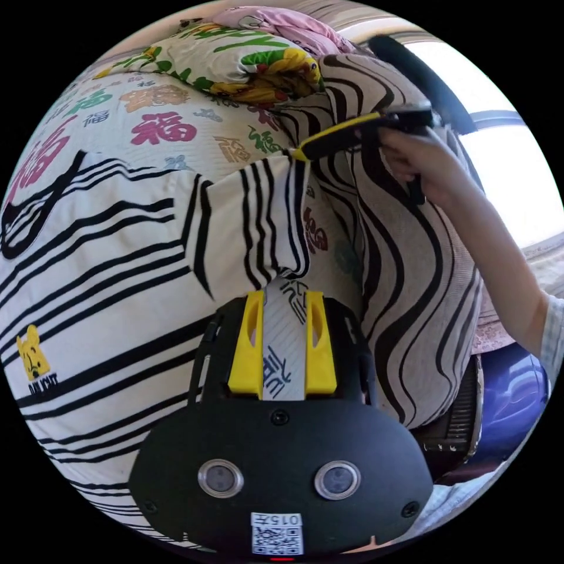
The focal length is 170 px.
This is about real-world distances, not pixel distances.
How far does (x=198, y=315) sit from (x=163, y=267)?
7.9cm

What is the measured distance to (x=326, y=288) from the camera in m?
0.42

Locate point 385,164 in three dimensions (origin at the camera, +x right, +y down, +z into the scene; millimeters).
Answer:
(196, -241, 230)

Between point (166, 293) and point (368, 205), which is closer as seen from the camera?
point (166, 293)

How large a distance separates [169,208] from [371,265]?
402 millimetres

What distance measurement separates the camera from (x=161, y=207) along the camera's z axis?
18.9 cm

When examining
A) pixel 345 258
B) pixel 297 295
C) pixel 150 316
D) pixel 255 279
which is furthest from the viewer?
pixel 345 258

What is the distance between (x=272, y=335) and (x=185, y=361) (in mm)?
155

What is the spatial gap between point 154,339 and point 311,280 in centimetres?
33.1

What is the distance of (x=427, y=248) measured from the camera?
22.9cm

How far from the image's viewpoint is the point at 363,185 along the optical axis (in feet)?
0.96

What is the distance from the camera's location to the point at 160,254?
7.03 inches

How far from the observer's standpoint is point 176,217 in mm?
202

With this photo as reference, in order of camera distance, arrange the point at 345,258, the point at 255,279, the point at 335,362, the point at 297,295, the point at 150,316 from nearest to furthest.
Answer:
the point at 335,362
the point at 150,316
the point at 255,279
the point at 297,295
the point at 345,258

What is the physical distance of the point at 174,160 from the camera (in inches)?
8.19

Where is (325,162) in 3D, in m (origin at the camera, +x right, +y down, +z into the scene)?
(0.136, -0.419, 0.447)

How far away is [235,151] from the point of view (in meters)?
0.30

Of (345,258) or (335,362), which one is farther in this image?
(345,258)

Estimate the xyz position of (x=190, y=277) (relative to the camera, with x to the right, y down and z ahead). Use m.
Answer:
(-0.127, -0.015, 0.203)

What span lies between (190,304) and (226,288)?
5.5cm

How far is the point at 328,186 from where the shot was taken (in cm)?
49.1

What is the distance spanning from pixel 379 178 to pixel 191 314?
16.02 inches
